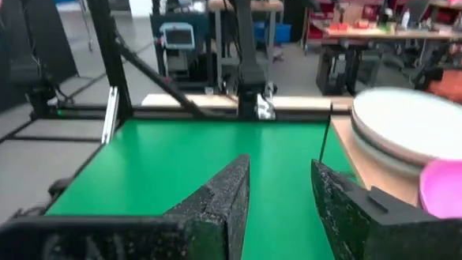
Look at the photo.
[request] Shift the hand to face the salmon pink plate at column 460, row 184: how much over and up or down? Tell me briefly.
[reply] Approximately 21.4 centimeters to the right and 10.6 centimeters down.
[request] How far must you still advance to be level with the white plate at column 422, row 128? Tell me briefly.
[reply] About 22.7 centimeters along the axis.
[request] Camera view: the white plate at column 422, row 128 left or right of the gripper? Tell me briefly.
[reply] Hmm, right.
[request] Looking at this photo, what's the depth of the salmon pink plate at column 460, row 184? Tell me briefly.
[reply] Looks like 27.3 centimeters.
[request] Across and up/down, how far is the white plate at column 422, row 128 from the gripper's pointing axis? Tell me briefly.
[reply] It's 22.2 centimeters to the right and 7.9 centimeters down.
